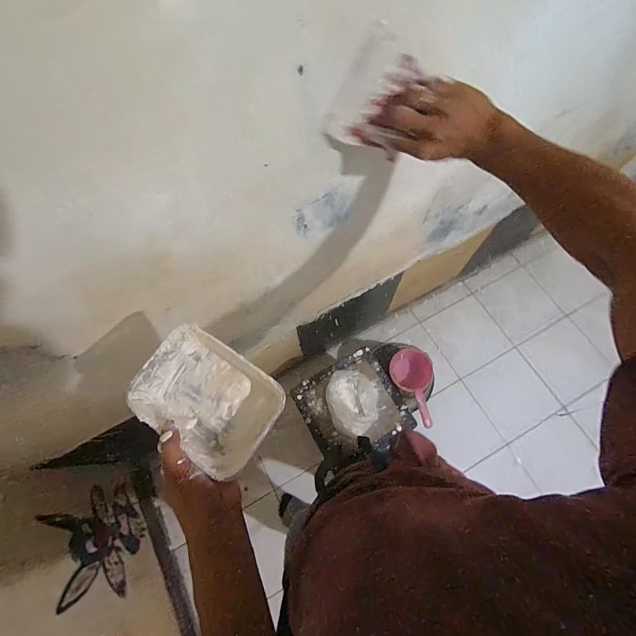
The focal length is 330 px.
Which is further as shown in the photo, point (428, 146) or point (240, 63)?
point (428, 146)

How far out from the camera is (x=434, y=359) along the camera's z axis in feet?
4.788

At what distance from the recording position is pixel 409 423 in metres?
1.047

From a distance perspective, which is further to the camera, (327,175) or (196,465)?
(327,175)

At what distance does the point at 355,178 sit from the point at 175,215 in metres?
0.287

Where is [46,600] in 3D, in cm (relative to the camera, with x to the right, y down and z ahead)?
(-58.2, 60.7, 71.3)

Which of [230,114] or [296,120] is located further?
[296,120]

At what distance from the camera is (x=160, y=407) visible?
0.409 metres

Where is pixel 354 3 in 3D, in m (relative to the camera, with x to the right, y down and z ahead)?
(0.037, -0.312, 0.329)

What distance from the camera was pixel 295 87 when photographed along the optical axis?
36.6cm

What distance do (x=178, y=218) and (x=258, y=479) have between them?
1129 millimetres

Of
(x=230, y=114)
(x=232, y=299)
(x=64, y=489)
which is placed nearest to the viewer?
(x=230, y=114)

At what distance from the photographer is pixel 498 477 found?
49.02 inches

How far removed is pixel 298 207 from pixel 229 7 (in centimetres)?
27.6

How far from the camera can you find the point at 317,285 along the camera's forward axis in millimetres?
840

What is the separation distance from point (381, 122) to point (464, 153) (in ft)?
0.361

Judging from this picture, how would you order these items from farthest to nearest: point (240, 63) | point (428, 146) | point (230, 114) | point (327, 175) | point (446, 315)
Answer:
1. point (446, 315)
2. point (327, 175)
3. point (428, 146)
4. point (230, 114)
5. point (240, 63)

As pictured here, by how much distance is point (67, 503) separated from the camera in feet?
2.799

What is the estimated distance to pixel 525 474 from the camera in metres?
1.207

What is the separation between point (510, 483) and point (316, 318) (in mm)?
962

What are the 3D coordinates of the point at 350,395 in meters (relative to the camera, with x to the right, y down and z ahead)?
(0.096, 0.233, 0.999)

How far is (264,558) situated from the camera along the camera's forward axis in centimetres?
118.1

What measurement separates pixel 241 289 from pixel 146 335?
0.194 meters
